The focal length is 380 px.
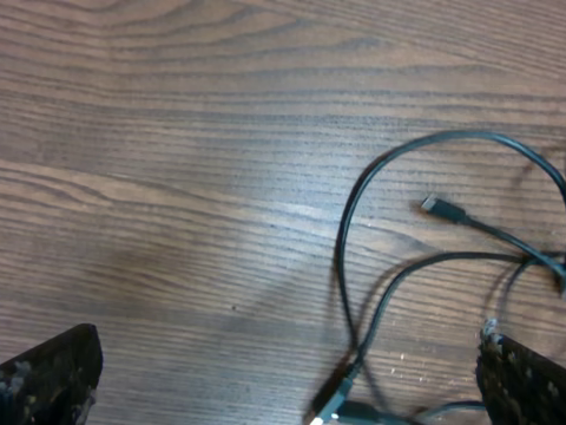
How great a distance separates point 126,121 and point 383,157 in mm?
162

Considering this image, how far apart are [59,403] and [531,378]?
3.83 inches

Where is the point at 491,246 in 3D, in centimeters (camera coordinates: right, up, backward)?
(14.2, -2.3, -25.5)

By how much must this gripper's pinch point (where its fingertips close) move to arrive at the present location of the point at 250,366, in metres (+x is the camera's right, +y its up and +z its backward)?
(-0.022, -0.060, -0.138)

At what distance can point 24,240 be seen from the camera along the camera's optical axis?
223mm

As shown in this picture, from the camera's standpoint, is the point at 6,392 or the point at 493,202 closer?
the point at 6,392

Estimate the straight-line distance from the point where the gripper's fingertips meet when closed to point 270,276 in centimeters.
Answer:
14.3

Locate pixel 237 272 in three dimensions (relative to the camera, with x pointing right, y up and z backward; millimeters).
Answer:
(-27, -36, -235)

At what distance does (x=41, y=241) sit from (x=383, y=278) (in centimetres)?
20.7

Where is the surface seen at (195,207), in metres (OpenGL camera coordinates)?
(-0.053, 0.003, -0.235)

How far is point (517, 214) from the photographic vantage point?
25.9 centimetres

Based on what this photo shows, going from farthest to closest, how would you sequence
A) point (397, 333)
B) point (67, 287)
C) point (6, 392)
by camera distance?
point (397, 333) → point (67, 287) → point (6, 392)

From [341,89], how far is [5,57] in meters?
0.201

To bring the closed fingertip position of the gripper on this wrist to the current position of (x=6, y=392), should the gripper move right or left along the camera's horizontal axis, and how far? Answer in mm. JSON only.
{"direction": "left", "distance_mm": 50}

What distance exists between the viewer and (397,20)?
25.6 cm

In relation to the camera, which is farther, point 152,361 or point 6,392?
point 152,361

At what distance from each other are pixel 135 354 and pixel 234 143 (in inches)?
5.46

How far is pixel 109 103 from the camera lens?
0.762 ft

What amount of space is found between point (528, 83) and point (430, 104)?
78mm

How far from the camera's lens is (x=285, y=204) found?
0.790 ft

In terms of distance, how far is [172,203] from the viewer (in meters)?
0.233

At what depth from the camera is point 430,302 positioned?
0.815 ft

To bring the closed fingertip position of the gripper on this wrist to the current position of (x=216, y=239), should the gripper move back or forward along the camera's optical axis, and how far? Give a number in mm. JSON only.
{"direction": "forward", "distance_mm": 140}

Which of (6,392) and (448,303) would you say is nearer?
(6,392)

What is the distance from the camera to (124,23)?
236mm

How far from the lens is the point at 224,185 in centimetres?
23.7

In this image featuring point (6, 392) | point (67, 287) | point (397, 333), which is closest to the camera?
point (6, 392)
